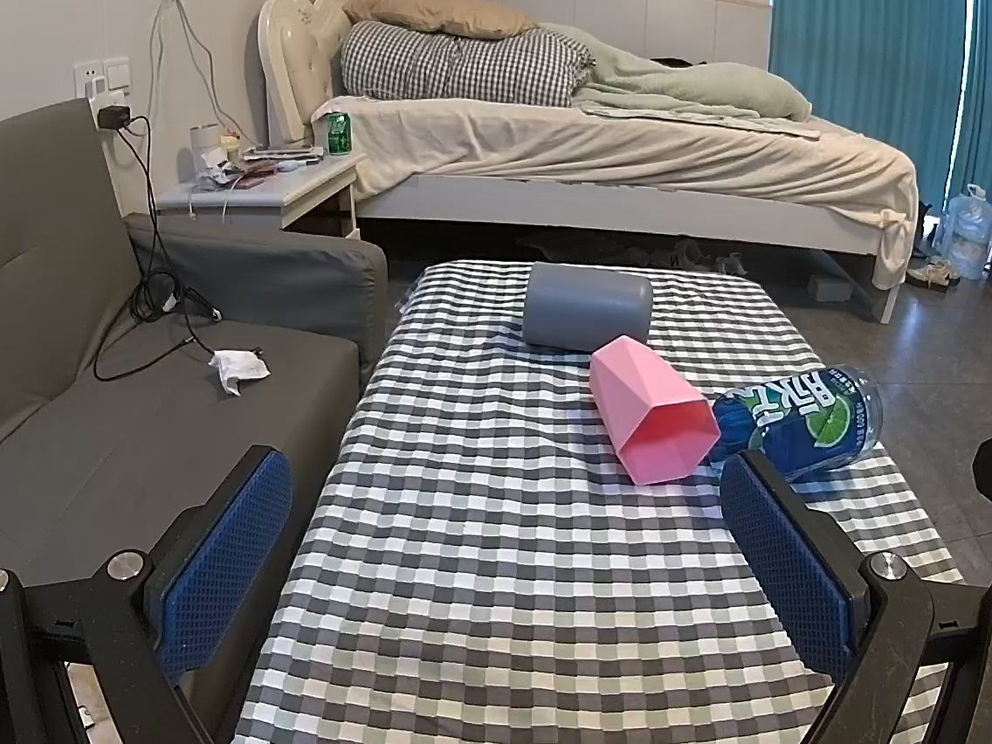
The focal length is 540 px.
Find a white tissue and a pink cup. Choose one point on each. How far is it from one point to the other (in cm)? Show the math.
White tissue: at (235, 367), depth ≈ 71.0 cm
Pink cup: at (662, 426), depth ≈ 29.9 cm
Offset across the image ≈ 48.3 cm
Depth offset = 71.0 − 29.9 = 41.1 cm
Total distance = √(offset across the image² + depth offset²) = √(48.3² + 41.1²) = 63.4 cm
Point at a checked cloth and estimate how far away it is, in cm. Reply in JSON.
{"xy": [512, 639], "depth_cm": 21.7}
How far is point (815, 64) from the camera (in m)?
2.630
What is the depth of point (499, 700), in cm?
18.7
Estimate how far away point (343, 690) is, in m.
0.186
